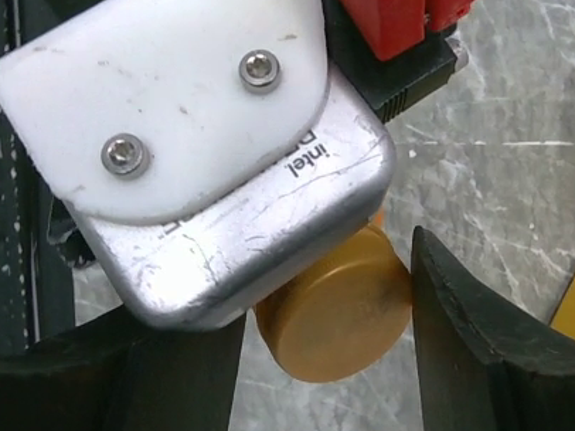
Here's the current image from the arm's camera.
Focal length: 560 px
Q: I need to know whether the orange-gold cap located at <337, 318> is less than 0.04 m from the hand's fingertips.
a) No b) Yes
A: b
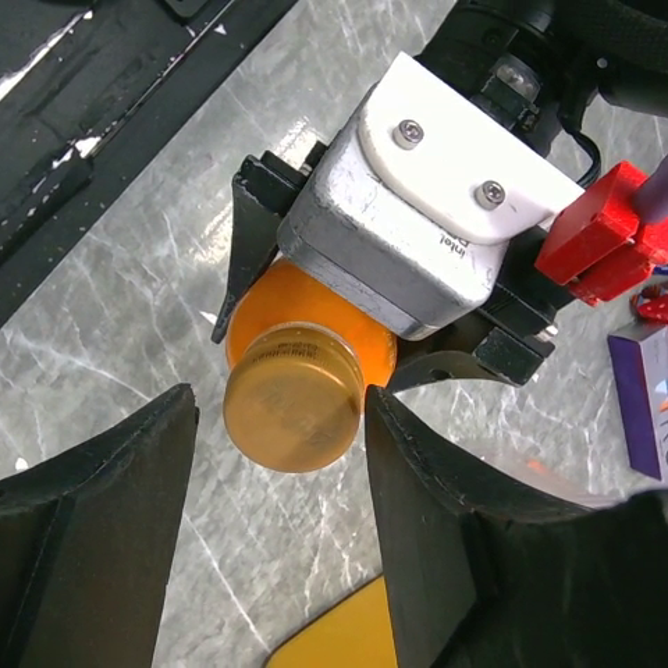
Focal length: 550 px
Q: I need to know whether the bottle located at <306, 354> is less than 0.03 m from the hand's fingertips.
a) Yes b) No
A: a
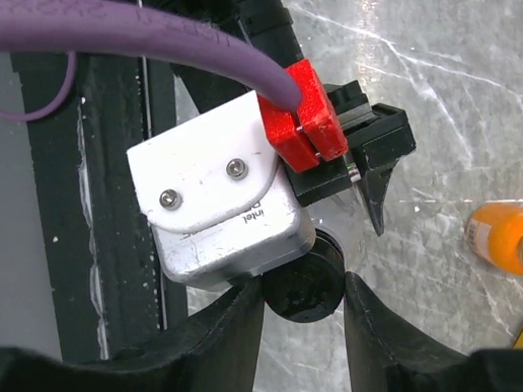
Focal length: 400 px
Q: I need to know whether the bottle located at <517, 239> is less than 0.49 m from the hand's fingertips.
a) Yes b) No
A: a
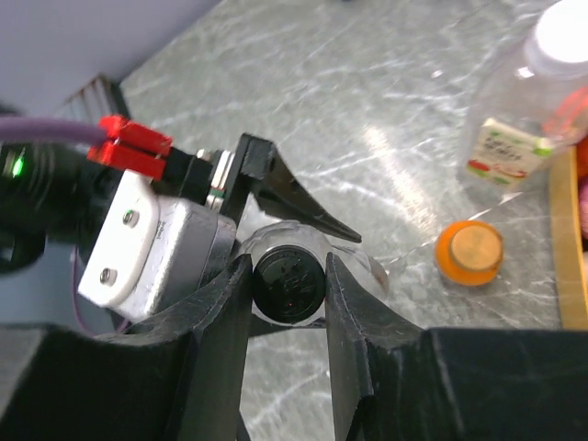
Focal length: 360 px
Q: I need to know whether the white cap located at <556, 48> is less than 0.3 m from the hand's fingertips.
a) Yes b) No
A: a
